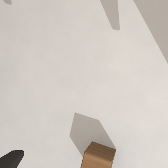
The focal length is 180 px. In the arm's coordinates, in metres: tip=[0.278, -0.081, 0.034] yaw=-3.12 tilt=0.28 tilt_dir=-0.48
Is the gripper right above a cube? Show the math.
Cube: pixel (98, 156)
Spot straight below the gripper: (119, 117)
Offset right in the picture ≈ -0.017 m
Offset up in the picture ≈ -0.035 m
Picture right, in the arm's axes = (cos(yaw), sin(yaw)) = (cos(-3.12), sin(-3.12)) = (-1.000, -0.022)
Picture up, in the arm's axes = (-sin(yaw), cos(yaw)) = (0.022, -1.000)
Move = offset right × picture right + offset up × picture up = -0.017 × (-1.000, -0.022) + (-0.035) × (0.022, -1.000) = (0.016, 0.035) m
Target = tip + move = (0.278, -0.081) + (0.016, 0.035) = (0.294, -0.046) m
Distance to move = √(0.016² + 0.035²) = 0.038 m
Lined up (within 0.02 m)? 0.038 ≥ 0.02, so no
